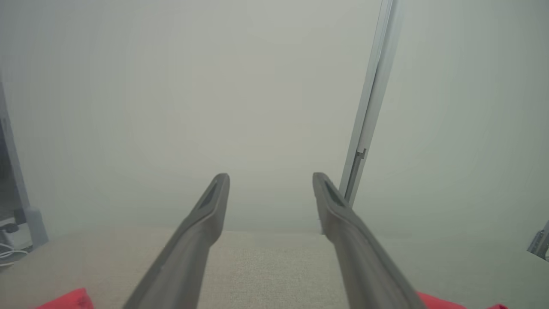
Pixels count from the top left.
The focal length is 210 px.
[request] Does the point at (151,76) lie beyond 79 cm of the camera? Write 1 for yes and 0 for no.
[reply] 0
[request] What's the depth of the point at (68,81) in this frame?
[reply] 51.9 cm, roughly.
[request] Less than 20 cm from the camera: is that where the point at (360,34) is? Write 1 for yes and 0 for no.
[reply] 0
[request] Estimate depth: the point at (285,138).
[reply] It's about 64.2 cm away.
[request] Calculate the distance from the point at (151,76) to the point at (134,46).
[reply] Straight line: 7.8 cm.
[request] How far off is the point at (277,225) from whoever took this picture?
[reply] It's roughly 72.8 cm from the lens.
